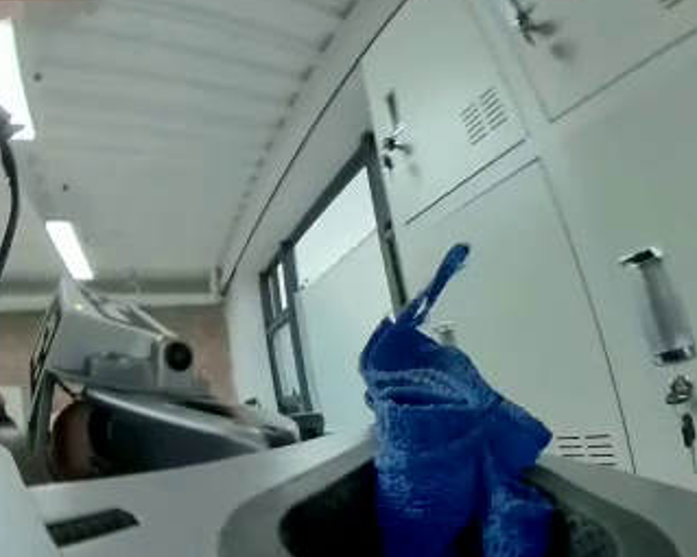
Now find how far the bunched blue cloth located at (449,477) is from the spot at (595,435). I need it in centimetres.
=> 31.5 cm
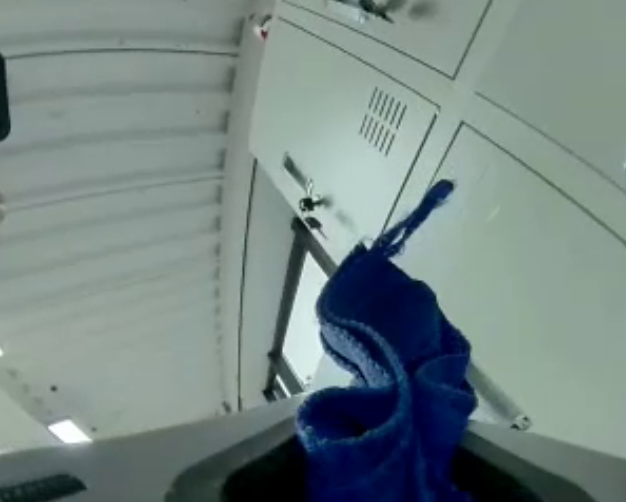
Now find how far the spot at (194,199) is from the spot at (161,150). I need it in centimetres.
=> 40.1 cm
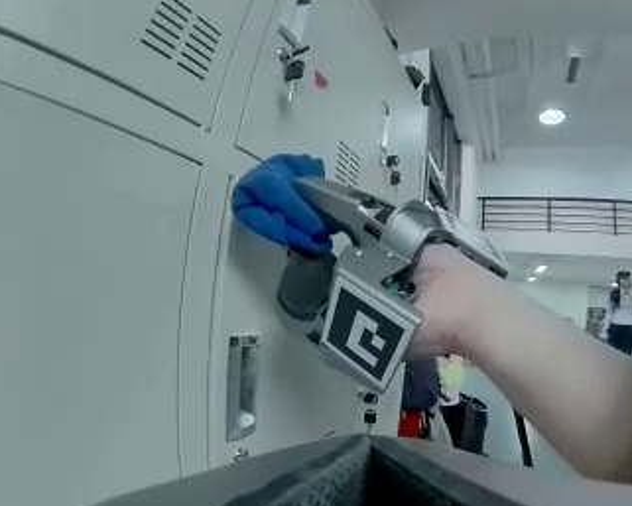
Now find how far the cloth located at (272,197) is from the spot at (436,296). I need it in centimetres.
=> 14.2 cm
